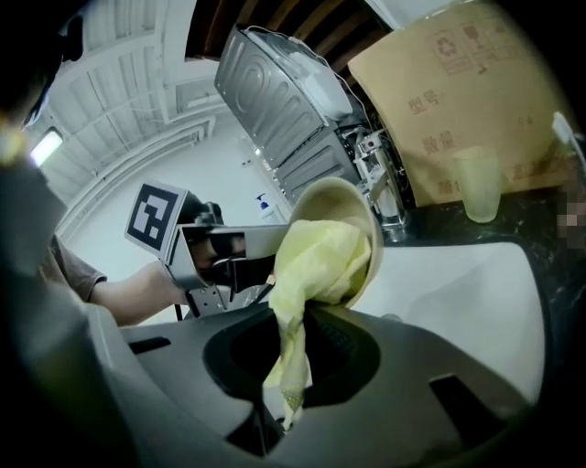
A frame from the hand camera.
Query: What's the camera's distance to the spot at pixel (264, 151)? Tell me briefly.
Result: The distance between the lens and the spot at pixel (264, 151) is 2.6 feet.
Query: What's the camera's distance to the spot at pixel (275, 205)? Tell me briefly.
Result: The distance between the lens and the spot at pixel (275, 205) is 1.8 feet.
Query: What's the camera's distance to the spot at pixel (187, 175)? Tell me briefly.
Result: The distance between the lens and the spot at pixel (187, 175) is 5.6 feet.
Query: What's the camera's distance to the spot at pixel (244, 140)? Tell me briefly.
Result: The distance between the lens and the spot at pixel (244, 140) is 7.2 feet.
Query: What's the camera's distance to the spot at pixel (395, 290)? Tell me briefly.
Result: The distance between the lens and the spot at pixel (395, 290) is 0.5 feet.
